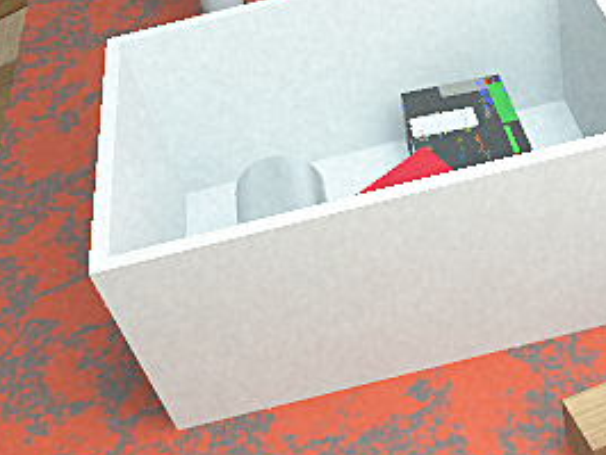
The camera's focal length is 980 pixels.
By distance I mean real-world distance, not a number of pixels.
Query: how far away is the point at (96, 417) from the point at (242, 199)
Result: 20.8 centimetres
Query: Measure the straight-line distance from the point at (308, 271) to the point at (251, 32).
Result: 28.9 centimetres
Query: Is the point at (108, 196) more distant from the camera than 50 centimetres? Reply YES or NO.
Result: YES
